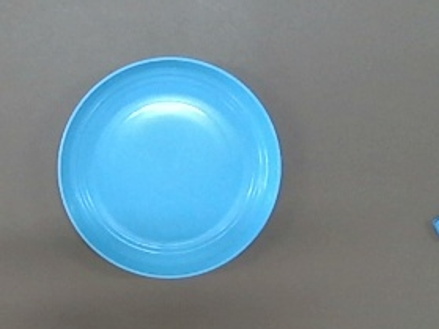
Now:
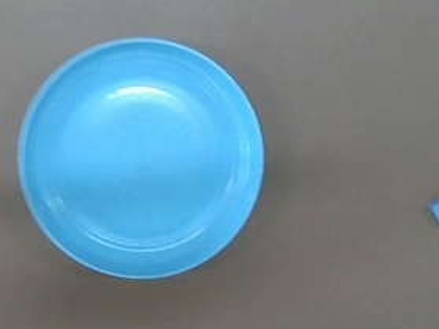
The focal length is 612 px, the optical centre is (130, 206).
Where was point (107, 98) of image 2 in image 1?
[140, 111]
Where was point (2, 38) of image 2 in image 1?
[47, 53]
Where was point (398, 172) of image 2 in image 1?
[404, 190]
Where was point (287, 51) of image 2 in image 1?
[305, 75]
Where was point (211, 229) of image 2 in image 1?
[231, 235]
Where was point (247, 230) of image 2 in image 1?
[263, 238]
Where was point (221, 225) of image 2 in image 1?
[240, 232]
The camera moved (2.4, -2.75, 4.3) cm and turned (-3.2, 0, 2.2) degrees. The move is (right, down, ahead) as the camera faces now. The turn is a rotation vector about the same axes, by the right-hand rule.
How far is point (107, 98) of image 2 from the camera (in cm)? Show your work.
Match in image 1: (140, 111)
Lens distortion: small
Without the rotation = (140, 111) rotated by (3.2, 0, -2.2) degrees = (136, 75)
Shift in x = 136 - 107 = 29 px
Pixels from centre = 136 - 130 = 6 px
Depth = (focal length * move right - pixels from centre * move ahead) / shift = (612 * 2.4 - 6 * 4.3) / 29 = (1468.8 - 25.8) / 29 = 1443 / 29 = 49.8 cm
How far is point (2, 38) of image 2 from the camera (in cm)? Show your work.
Match in image 1: (47, 53)
Lens distortion: small
Without the rotation = (47, 53) rotated by (3.2, 0, -2.2) degrees = (39, 20)
Shift in x = 39 - 2 = 37 px
Pixels from centre = 39 - 130 = -91 px
Depth = (focal length * move right - pixels from centre * move ahead) / shift = (612 * 2.4 - (-91) * 4.3) / 37 = (1468.8 - (-391.3)) / 37 = 1860.1 / 37 = 50.3 cm
